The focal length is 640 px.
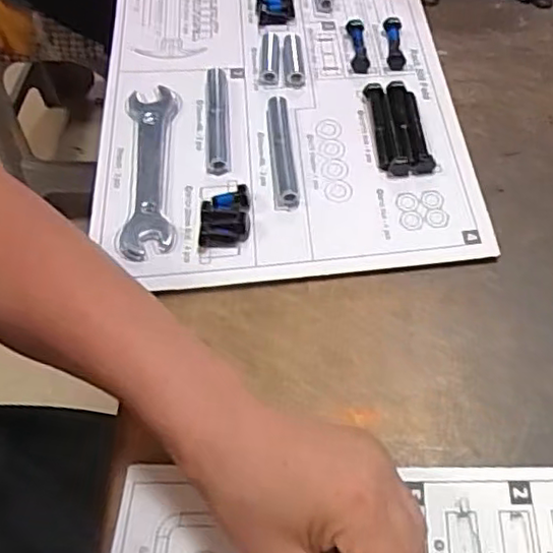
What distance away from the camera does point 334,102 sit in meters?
0.512

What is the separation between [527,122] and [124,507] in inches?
15.84

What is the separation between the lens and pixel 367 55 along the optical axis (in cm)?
53.3

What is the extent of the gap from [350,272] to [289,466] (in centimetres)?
16.4

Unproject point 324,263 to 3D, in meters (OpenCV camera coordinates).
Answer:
(0.034, -0.010, 0.437)

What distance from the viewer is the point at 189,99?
521 millimetres

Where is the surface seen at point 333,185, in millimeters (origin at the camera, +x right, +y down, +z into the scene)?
(44, -70, 473)

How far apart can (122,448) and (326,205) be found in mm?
207

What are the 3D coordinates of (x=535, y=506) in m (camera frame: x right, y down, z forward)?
(0.143, 0.126, 0.350)

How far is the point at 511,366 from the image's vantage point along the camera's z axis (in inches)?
15.67

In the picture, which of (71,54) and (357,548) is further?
(71,54)

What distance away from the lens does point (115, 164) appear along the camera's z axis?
0.487 m

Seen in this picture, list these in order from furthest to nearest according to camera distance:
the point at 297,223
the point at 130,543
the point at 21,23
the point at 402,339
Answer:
the point at 21,23
the point at 297,223
the point at 402,339
the point at 130,543

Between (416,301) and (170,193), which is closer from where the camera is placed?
(416,301)

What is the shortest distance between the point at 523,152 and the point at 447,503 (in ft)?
0.916

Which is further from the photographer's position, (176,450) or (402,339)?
(402,339)

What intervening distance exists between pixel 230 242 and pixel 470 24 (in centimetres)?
33.3

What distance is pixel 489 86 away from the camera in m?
0.522

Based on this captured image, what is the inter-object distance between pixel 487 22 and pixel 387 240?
282 mm

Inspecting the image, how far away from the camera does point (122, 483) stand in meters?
0.379

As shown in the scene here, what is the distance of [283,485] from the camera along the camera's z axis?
0.986 feet

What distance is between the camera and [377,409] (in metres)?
0.389

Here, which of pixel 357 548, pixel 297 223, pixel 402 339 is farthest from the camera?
pixel 297 223
